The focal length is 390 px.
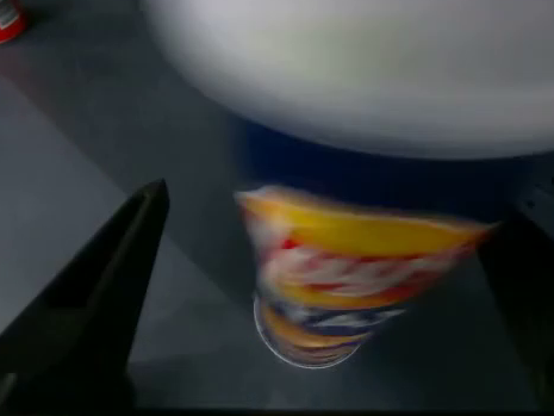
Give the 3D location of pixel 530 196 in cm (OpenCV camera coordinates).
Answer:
(14.8, -0.7, 22.5)

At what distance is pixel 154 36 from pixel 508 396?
0.394 meters

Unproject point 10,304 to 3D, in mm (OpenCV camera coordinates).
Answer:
(-156, 56, 229)

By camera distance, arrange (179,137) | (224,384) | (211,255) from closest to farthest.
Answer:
(224,384), (211,255), (179,137)

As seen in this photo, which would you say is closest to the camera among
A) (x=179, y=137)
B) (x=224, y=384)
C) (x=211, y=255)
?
(x=224, y=384)

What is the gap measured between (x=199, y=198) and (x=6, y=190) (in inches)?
5.32

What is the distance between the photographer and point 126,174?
282mm

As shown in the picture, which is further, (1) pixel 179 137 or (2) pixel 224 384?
(1) pixel 179 137

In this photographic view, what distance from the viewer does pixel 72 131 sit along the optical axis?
0.304 meters

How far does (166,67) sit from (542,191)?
0.998ft

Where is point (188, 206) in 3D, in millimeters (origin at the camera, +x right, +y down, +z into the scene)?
(-60, -1, 269)

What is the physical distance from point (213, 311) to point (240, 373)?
38 millimetres

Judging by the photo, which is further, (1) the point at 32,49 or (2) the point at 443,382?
(1) the point at 32,49

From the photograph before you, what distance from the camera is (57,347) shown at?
0.068 metres

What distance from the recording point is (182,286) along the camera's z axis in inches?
9.32

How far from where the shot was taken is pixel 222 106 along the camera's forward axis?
322mm

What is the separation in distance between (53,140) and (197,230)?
142mm

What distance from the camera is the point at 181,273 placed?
241mm

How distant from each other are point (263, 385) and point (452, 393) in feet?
0.328

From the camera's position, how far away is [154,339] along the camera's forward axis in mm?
219

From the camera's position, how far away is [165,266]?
0.800ft

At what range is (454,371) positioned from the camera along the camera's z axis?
0.211 meters

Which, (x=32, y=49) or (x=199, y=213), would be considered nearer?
(x=199, y=213)
